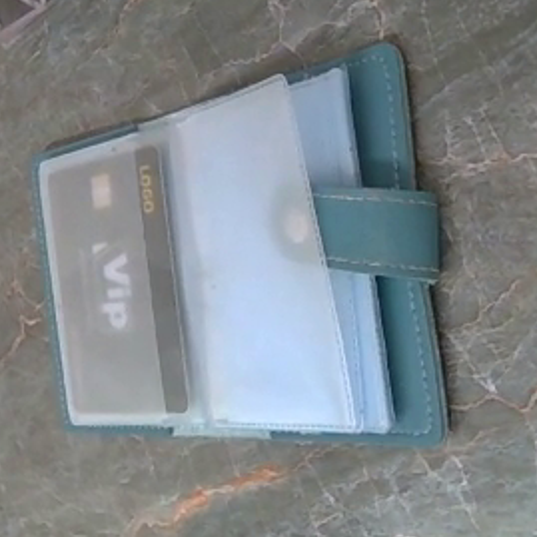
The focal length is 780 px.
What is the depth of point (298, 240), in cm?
20.5
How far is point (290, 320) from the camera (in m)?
0.214
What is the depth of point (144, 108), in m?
0.263
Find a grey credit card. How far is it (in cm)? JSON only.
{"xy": [108, 230], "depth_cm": 26.2}
